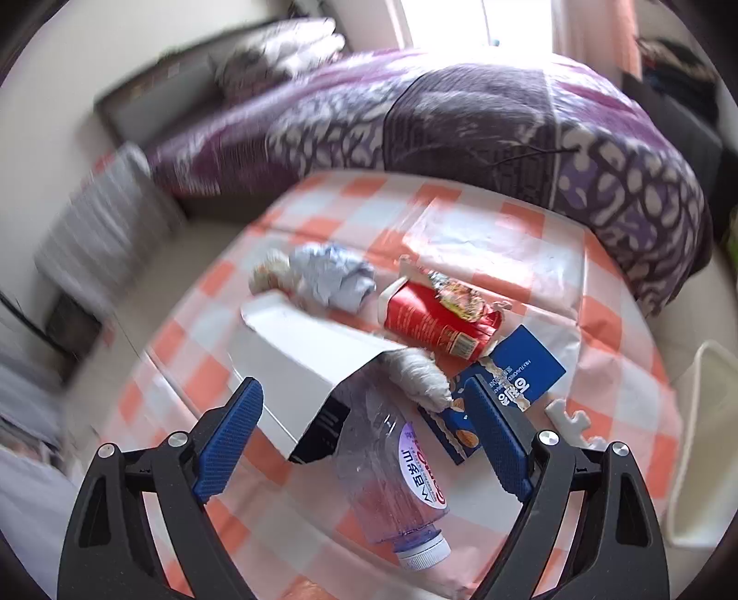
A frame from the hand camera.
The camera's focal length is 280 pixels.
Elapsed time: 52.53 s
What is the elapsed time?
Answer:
The elapsed time is 52.53 s.
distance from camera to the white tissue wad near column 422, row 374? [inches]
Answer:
7.2 in.
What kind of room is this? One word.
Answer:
Bedroom
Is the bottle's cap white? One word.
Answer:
Yes
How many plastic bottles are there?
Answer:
There is one plastic bottle.
